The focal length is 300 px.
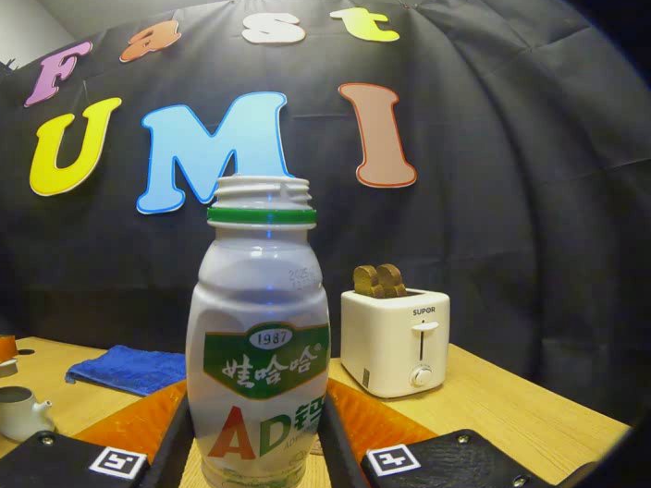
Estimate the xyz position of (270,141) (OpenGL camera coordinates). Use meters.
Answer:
(-0.110, 0.254, -0.605)

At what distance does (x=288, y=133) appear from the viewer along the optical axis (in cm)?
61.9

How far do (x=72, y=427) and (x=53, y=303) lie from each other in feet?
1.630

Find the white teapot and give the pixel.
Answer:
(17, 411)

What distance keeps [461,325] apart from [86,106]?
1206 millimetres

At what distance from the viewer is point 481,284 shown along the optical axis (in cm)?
63.1

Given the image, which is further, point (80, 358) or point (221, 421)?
point (80, 358)

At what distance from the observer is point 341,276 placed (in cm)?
61.1

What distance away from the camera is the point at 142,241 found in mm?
540

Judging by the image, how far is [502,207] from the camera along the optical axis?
642 millimetres

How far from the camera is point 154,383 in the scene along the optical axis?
1.179 ft

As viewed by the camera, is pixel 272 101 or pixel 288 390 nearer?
pixel 288 390

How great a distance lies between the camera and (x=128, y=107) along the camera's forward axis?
1.879 ft

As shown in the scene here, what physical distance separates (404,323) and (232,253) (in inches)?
12.92

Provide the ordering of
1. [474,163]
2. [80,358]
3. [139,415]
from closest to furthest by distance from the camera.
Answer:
[139,415]
[80,358]
[474,163]

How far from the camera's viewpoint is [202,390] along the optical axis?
8.9 cm

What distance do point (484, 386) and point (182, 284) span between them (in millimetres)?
607

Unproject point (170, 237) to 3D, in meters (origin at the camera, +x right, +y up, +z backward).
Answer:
(-0.317, 0.018, -0.550)

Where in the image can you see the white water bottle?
(261,340)
